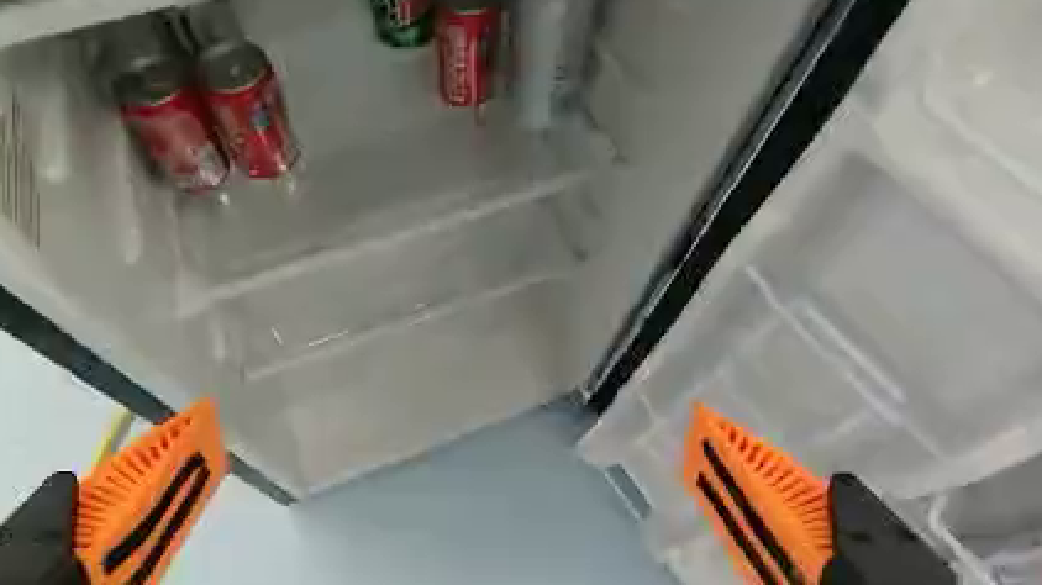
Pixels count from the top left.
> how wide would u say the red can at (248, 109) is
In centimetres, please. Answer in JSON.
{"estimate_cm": 5.3}
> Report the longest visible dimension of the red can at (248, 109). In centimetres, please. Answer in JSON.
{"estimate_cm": 10.3}
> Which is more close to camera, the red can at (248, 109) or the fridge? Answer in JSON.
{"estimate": "fridge"}
